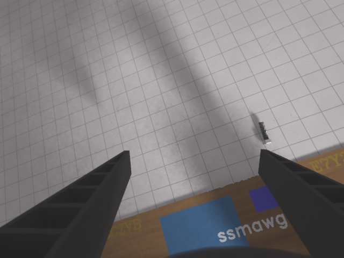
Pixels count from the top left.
[request] is the spot at pixel x=63, y=44 behind the bolt at pixel x=264, y=133 depth-wise
[reply] yep
[request] Tell me the distance from the camera to the spot at pixel x=229, y=175. Use metres. Number only.
[reply] 0.16
[request] If you stretched a string from the spot at pixel x=210, y=59 straight to the bolt at pixel x=264, y=133, how long would it be (metres)? Number only.
[reply] 0.08
[request] Depth to the spot at pixel x=210, y=59, please. Use metres. Number only.
[reply] 0.19
[request] The spot at pixel x=75, y=13 from the spot at pixel x=185, y=48, distance (metres)? Number only.
[reply] 0.15
[request] Say which is nearer to the lens: the spot at pixel x=132, y=216 or the spot at pixel x=73, y=206.
[reply] spot at pixel x=73, y=206
[request] Is the spot at pixel x=185, y=48 less than 0.12m away from where the picture was taken?
[reply] nope
[request] Please determine how far apart the spot at pixel x=73, y=206 and the spot at pixel x=229, y=175 are. Use metres. Number only.
[reply] 0.12
